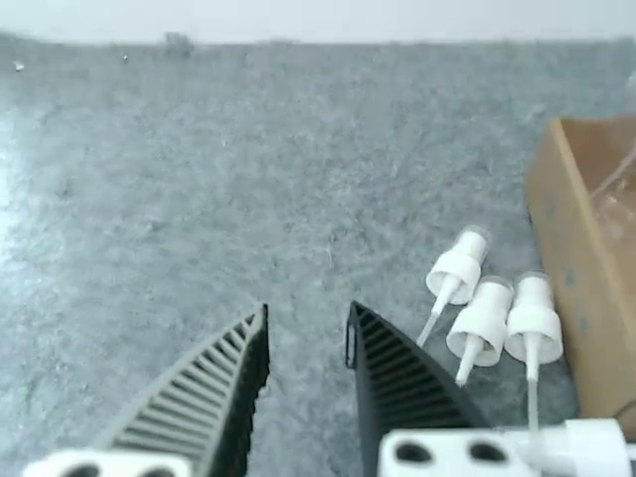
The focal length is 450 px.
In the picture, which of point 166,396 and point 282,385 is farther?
point 282,385

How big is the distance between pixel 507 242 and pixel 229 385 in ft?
0.699

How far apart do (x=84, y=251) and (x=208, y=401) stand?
0.211 meters

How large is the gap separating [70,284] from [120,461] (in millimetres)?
207

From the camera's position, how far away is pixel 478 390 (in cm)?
20.6

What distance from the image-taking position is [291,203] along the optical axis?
0.281 m

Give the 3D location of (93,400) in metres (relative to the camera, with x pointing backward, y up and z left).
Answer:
(-0.210, -0.074, 0.104)

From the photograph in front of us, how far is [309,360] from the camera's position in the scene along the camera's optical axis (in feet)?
0.712

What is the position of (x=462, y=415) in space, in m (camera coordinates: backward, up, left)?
(-0.086, -0.033, -0.028)

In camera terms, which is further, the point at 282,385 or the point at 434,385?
the point at 282,385

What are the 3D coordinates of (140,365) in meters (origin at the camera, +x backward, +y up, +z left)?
(-0.220, -0.060, 0.086)

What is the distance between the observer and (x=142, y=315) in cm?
23.6

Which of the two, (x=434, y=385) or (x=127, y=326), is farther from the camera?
(x=127, y=326)

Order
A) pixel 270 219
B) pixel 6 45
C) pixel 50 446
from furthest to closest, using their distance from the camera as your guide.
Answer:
pixel 6 45 > pixel 270 219 > pixel 50 446

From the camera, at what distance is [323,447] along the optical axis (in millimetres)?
192

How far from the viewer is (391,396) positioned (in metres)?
0.094

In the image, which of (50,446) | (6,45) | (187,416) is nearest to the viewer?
(187,416)

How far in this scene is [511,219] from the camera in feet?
0.895

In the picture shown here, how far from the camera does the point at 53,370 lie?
220 mm

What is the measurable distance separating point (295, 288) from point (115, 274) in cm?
10.3

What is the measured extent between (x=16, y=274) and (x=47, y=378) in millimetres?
75

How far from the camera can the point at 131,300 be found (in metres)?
0.242

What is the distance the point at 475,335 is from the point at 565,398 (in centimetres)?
5.0
